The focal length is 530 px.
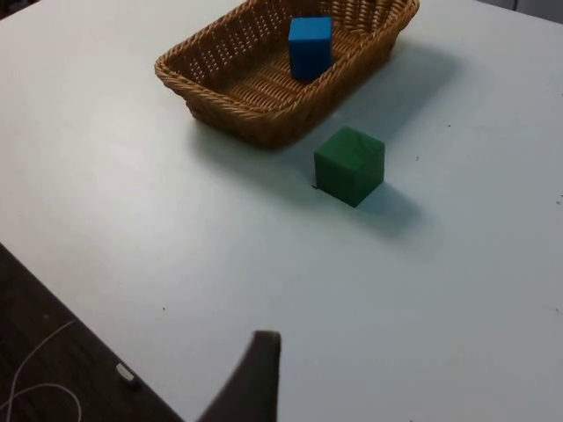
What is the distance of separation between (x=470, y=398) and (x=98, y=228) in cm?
37.8

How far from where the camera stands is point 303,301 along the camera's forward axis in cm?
46.5

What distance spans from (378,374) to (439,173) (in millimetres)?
234

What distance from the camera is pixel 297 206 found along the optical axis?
54.1 cm

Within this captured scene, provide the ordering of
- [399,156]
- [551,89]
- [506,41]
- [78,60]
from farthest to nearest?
[78,60] > [506,41] > [551,89] > [399,156]

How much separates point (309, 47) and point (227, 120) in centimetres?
13.6

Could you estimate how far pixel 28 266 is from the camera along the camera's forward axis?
1.713 feet

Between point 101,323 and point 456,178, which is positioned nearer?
point 101,323

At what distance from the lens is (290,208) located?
0.539m

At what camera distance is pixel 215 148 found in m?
0.613

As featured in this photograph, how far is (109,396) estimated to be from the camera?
4.215 feet

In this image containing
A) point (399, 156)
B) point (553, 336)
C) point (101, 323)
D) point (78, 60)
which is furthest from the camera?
point (78, 60)

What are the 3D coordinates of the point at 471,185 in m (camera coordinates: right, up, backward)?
(0.191, 0.041, -0.537)

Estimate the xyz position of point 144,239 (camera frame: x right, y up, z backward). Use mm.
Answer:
(-134, -13, -530)

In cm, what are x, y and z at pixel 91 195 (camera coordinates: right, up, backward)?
(-20.4, 3.3, -58.0)

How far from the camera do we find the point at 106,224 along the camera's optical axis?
0.549 metres

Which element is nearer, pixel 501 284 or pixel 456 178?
pixel 501 284

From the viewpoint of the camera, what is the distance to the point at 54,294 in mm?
498

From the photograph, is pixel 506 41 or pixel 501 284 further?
pixel 506 41

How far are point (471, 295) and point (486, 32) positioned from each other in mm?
423

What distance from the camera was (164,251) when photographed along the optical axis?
0.518 m

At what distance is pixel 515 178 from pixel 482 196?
0.044m

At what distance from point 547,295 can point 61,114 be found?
58.6 centimetres
